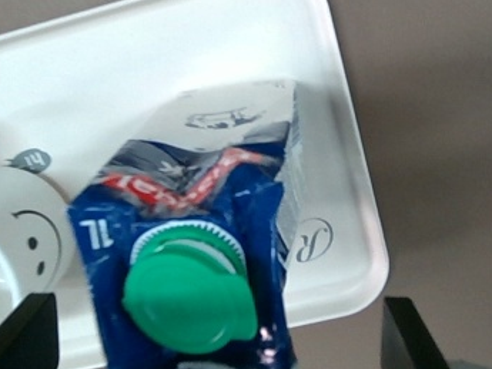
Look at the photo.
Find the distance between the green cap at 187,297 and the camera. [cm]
Approximately 13.3 cm.
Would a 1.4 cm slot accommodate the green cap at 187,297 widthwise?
Nope.
